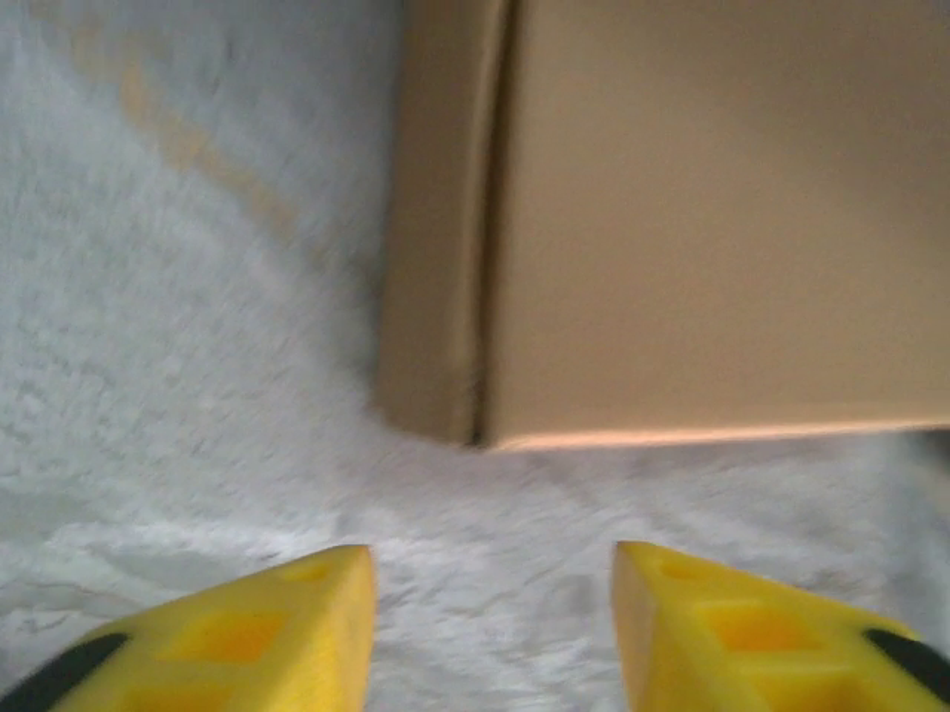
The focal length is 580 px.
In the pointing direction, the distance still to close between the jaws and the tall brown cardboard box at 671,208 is 8.6 centimeters.
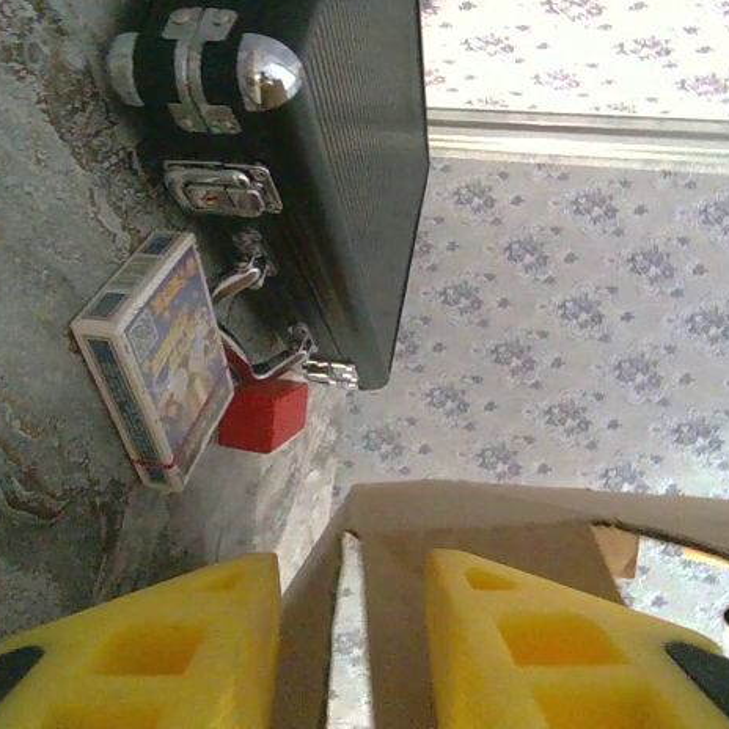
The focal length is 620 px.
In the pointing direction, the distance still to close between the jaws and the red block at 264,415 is 20.8 centimeters.
